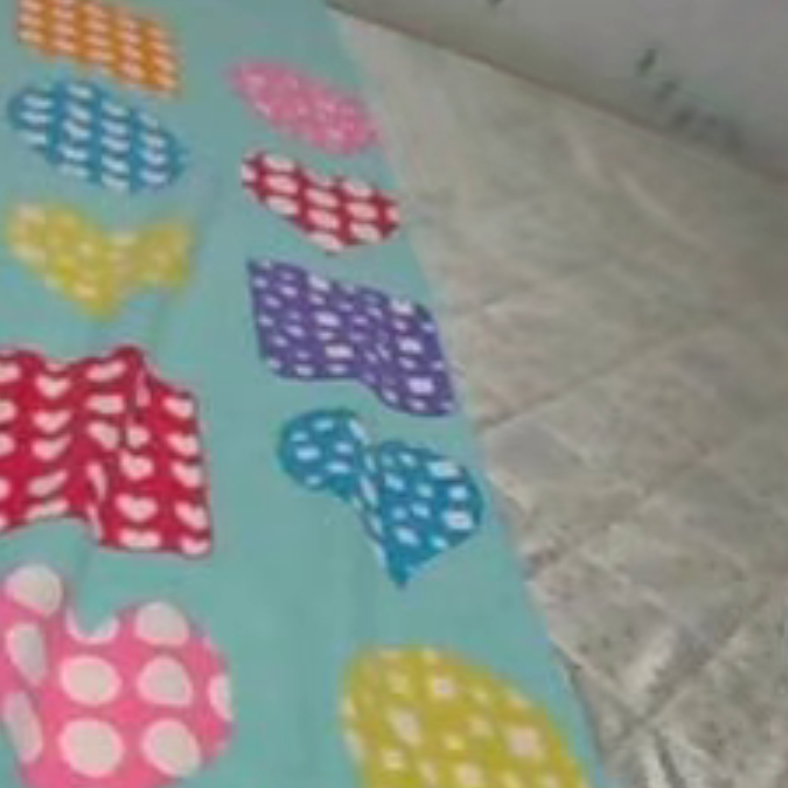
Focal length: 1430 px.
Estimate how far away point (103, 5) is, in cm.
115.0
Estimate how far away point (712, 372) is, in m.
1.095
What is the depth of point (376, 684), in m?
0.649
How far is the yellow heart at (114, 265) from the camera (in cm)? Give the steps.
Physical span ~ 10.8 cm
Endpoints: (15, 253), (188, 274)
Span in the image = sqrt((188 - 15)**2 + (274 - 253)**2) = 174 px
Depth = focal length * physical span / span in the image = 1430 * 10.8 / 174 = 88.8 cm
